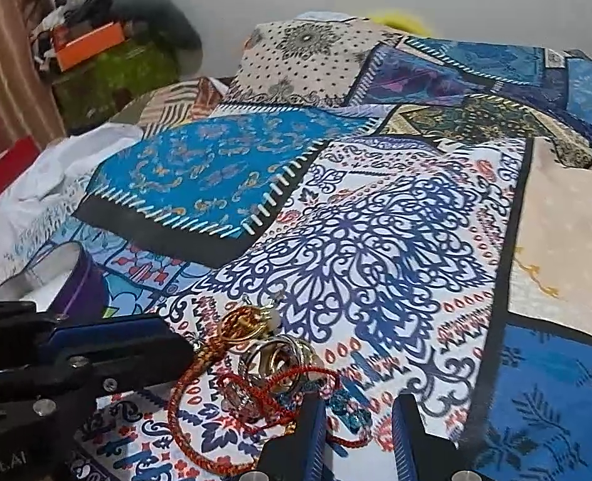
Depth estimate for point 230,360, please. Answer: about 141 mm
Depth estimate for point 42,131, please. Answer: about 1507 mm
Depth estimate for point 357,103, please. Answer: about 558 mm
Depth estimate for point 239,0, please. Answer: about 1419 mm
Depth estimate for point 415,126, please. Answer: about 395 mm
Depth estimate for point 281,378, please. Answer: about 129 mm
